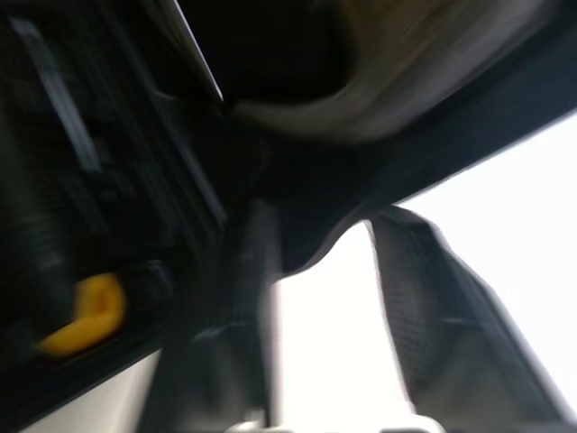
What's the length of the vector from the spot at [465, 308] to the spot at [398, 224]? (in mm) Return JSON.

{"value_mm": 23}

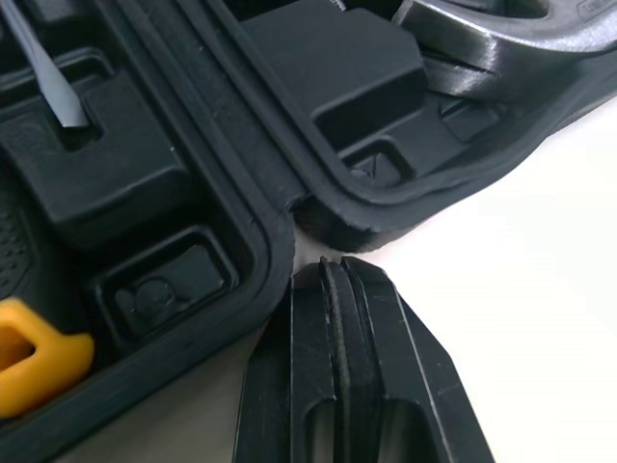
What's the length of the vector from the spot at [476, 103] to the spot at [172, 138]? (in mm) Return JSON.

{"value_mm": 89}

